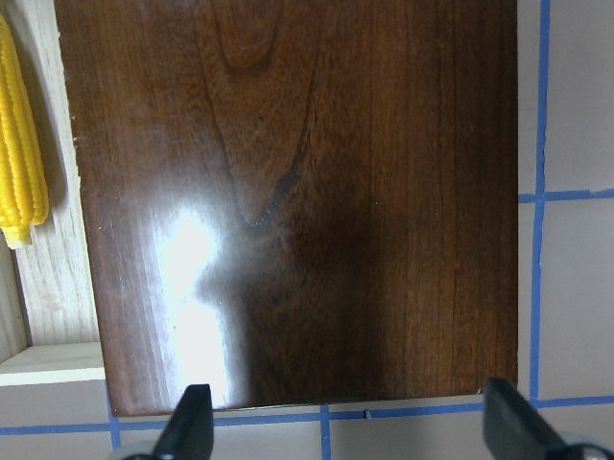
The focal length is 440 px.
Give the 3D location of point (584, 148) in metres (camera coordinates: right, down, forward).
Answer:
(0.296, -0.088, 0.479)

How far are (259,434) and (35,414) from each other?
0.261m

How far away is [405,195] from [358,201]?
3.2cm

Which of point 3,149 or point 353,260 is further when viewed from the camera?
point 3,149

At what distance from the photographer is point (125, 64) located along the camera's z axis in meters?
0.264

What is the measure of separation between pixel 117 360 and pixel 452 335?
233mm

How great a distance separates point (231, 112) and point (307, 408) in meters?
0.375

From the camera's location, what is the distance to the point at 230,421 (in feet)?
1.698

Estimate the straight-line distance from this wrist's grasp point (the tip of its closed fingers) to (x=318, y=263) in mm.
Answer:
135

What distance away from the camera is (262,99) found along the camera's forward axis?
0.906ft

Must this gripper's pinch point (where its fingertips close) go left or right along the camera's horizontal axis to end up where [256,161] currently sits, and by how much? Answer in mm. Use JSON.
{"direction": "left", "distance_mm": 46}

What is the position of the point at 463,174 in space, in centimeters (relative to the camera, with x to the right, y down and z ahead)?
(9.8, -3.5, 28.6)

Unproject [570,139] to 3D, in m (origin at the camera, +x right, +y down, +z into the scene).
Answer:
(0.279, -0.097, 0.477)

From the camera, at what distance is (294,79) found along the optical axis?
0.269 metres

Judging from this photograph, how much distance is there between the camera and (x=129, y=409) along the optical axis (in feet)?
1.037

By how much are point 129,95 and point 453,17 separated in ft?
0.661

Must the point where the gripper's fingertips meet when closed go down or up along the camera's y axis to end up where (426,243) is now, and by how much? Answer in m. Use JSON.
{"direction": "up", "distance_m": 0.049}

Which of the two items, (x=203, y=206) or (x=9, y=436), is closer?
(x=203, y=206)

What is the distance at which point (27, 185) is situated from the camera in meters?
0.407

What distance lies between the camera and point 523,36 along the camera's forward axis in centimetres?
46.1

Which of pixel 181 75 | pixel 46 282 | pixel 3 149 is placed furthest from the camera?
pixel 46 282

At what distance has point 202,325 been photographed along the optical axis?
29.9cm

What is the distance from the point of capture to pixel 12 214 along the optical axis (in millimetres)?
405

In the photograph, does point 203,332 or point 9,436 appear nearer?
point 203,332

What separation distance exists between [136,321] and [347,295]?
0.474 feet

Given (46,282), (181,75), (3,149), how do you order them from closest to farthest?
(181,75)
(3,149)
(46,282)

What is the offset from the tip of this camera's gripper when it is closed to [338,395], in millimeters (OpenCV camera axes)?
(7, 58, 151)
